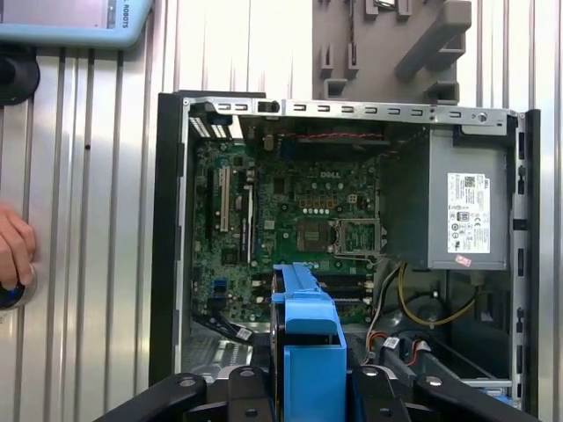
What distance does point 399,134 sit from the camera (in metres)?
0.374

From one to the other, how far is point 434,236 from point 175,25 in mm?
447

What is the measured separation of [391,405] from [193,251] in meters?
0.386

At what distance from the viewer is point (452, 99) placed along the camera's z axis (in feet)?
1.523

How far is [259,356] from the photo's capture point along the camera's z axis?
13.8 cm

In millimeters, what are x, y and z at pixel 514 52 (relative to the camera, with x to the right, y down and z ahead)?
(347, -243, 510)

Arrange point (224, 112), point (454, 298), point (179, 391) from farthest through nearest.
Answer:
point (454, 298), point (224, 112), point (179, 391)

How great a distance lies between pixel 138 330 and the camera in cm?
47.7

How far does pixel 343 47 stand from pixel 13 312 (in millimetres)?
587

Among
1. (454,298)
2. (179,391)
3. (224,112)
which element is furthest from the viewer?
(454,298)

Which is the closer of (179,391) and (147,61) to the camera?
(179,391)

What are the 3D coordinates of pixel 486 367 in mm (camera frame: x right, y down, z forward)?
(224, 165, 373)

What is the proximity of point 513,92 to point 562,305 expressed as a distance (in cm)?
32.1

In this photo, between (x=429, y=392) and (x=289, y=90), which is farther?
(x=289, y=90)

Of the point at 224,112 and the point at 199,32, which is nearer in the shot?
the point at 224,112

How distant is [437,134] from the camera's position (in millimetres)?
339

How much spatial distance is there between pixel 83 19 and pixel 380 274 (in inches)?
20.76

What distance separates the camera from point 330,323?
122 millimetres

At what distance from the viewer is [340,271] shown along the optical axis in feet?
1.551

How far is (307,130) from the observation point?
0.336 m

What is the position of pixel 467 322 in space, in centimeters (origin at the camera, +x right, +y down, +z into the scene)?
(22.9, 12.9, 42.2)

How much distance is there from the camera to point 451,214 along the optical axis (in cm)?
33.8

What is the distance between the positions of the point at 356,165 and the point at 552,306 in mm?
357
